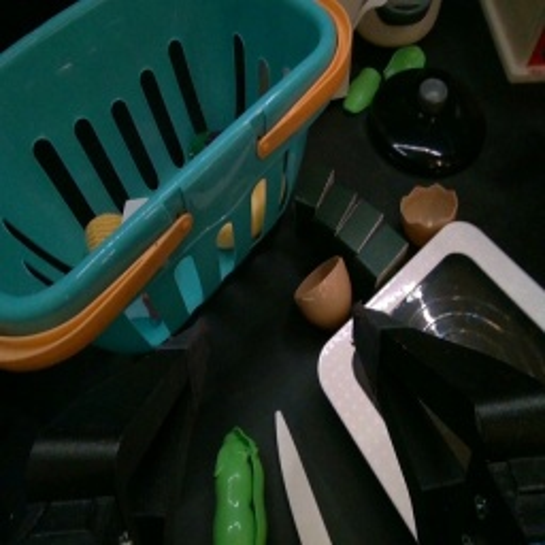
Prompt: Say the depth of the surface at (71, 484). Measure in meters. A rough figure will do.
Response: 0.07

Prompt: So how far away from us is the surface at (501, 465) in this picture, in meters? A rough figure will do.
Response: 0.07

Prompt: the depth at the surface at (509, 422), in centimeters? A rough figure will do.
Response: 7

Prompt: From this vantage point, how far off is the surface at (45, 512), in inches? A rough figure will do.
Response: 3

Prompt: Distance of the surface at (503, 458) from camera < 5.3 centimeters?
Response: no

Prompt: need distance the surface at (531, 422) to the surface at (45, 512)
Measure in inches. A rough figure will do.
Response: 4

